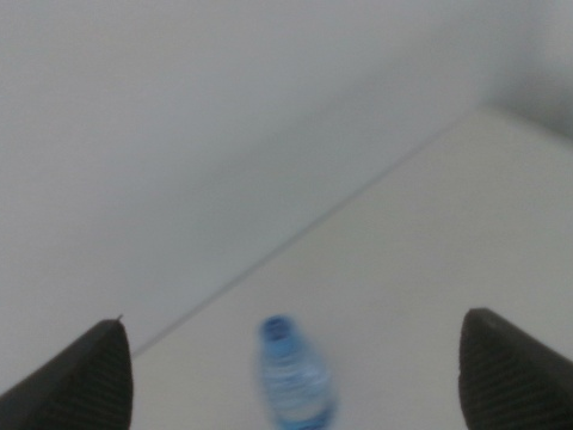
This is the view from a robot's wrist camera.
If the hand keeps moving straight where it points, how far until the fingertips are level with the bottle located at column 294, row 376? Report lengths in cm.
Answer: 27.9 centimetres
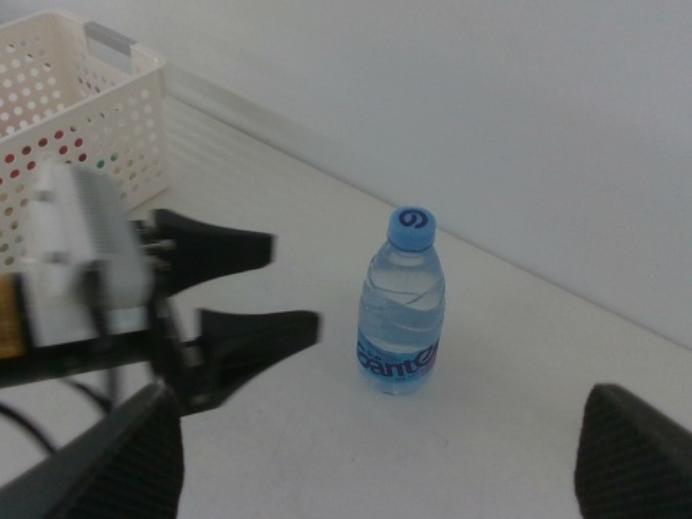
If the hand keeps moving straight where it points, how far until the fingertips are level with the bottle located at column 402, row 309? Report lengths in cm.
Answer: 31.0 centimetres
